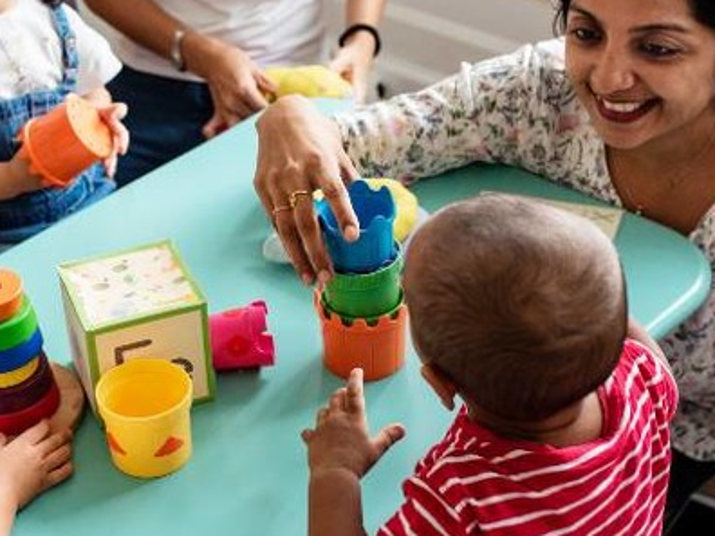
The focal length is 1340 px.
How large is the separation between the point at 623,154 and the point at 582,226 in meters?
0.58

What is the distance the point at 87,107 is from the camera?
67.9 inches

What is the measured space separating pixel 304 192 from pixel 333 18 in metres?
1.95

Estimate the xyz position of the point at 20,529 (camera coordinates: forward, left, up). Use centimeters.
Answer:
(123, 31, -24)

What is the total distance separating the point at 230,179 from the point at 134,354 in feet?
1.43

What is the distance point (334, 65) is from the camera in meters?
2.28

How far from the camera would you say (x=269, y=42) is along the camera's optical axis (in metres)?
2.39

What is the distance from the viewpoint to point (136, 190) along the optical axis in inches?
66.4

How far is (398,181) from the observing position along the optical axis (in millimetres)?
1719

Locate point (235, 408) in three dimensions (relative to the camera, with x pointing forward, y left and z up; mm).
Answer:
(1365, 124, -143)

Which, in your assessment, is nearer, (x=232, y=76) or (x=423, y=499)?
(x=423, y=499)

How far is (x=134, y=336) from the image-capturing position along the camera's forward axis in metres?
1.30

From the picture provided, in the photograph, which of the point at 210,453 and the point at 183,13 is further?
the point at 183,13

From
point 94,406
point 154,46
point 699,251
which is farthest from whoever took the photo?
point 154,46

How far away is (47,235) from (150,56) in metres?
0.83

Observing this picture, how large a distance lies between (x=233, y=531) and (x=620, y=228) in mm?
648

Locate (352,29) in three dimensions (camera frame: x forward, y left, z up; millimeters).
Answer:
(2404, 8, 427)

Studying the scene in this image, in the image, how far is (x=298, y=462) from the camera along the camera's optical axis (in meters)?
1.30

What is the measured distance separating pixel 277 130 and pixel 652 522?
63cm

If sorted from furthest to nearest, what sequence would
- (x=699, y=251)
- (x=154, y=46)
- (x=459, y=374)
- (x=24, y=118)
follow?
(x=154, y=46), (x=24, y=118), (x=699, y=251), (x=459, y=374)

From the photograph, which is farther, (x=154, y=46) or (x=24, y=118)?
(x=154, y=46)

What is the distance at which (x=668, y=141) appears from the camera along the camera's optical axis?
167 cm

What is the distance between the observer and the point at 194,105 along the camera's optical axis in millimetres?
2336
